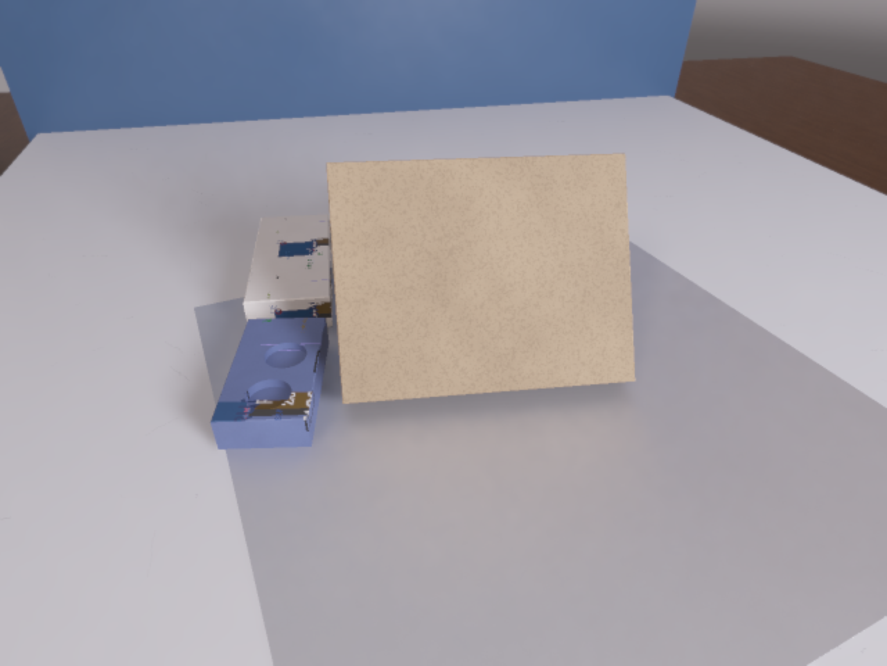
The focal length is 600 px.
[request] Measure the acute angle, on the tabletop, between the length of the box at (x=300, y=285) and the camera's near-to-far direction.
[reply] Approx. 10°
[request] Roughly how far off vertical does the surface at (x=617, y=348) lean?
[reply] Approx. 33°
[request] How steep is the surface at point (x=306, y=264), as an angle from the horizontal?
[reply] Approx. 0°
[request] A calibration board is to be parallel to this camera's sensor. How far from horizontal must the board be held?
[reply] Approx. 54°
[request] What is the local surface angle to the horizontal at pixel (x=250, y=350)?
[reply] Approx. 0°
